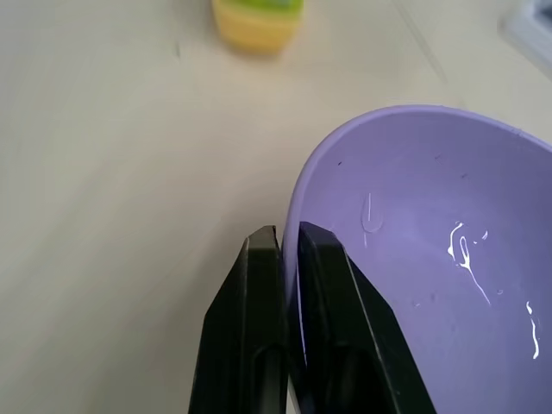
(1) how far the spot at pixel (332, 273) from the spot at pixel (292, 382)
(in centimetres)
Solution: That's roughly 2.5 cm.
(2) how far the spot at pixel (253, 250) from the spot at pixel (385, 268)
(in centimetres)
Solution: That's roughly 8.5 cm.
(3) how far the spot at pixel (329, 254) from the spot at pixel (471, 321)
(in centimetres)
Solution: That's roughly 10.2 cm.
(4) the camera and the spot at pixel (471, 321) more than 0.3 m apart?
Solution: No
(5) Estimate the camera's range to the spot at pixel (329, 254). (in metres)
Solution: It's 0.074 m away.
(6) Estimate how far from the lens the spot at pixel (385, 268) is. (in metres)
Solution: I'd say 0.140 m.
